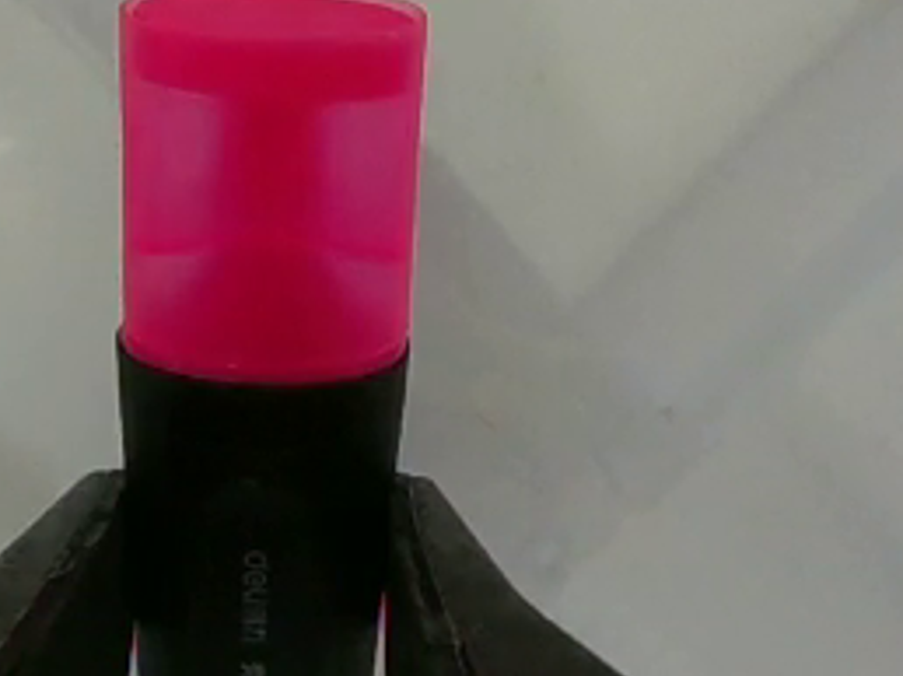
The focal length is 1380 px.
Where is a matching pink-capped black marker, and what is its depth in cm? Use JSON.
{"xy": [267, 96], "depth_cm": 11.3}
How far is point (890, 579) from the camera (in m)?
0.29
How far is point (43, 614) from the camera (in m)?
0.10
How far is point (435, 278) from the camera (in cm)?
17.8
